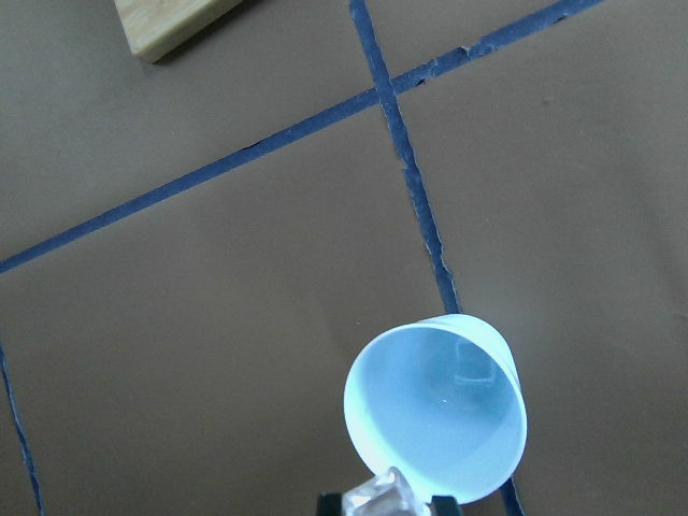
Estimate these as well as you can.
depth from camera for the surface at <43, 86>
(in metres) A rough figure will do. Answer in JSON. Answer: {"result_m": 0.39}
depth from camera for the surface at <382, 290>
(in metres) A rough figure will do. Answer in JSON. Answer: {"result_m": 0.30}
depth from camera for the surface at <371, 442>
(in metres) A rough figure will do. Answer in JSON. Answer: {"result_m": 0.23}
depth from camera for the surface at <170, 474>
(in metres) A rough figure will do. Answer in JSON. Answer: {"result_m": 0.37}
depth from camera for the surface at <190, 66>
(in metres) A rough figure will do. Answer in JSON. Answer: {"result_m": 0.34}
depth from camera for the surface at <576, 301>
(in metres) A rough figure will do. Answer in JSON. Answer: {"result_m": 0.26}
i need the depth for the surface at <165, 432>
(in metres) A rough figure will do. Answer in JSON. Answer: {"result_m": 0.37}
